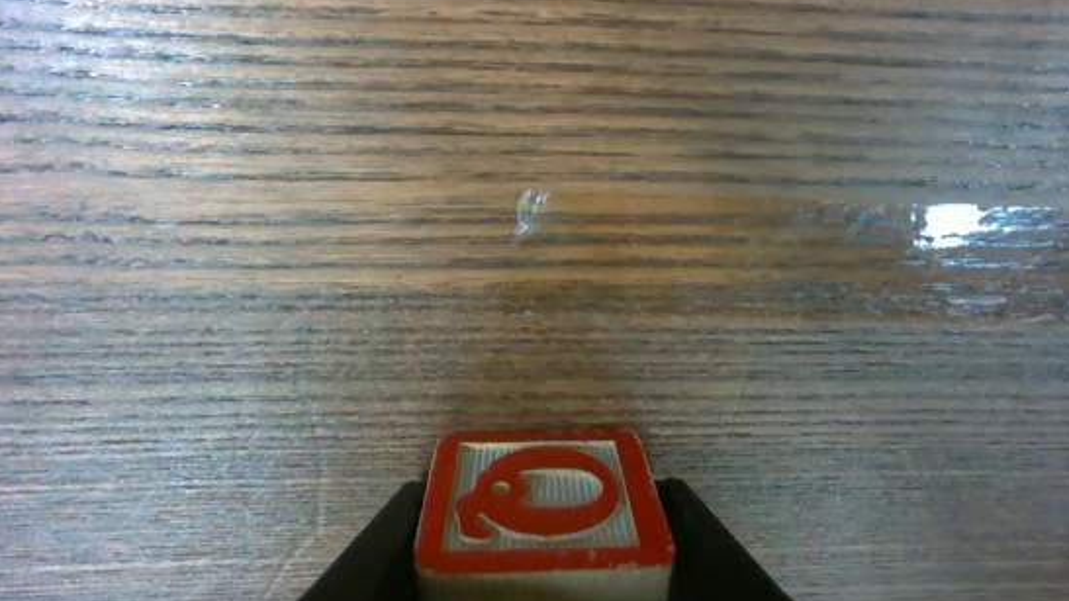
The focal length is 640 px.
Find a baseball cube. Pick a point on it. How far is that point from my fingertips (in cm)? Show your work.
Where the fingertips would meet: pixel (543, 515), depth ≈ 9.5 cm
Baseball cube: pixel (543, 537), depth ≈ 7.2 cm
Forward = object depth − fingertip depth = 7.2 − 9.5 = -2.3 cm
Right of the fingertips ≈ 0.0 cm
Down from the fingertips ≈ -0.6 cm
Straight-line distance = √(forward² + right² + down²) = √((-2.3)² + 0.0² + (-0.6)²) = 2.4 cm
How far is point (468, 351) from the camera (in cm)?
9.2
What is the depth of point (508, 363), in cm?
9.3
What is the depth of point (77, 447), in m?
0.093
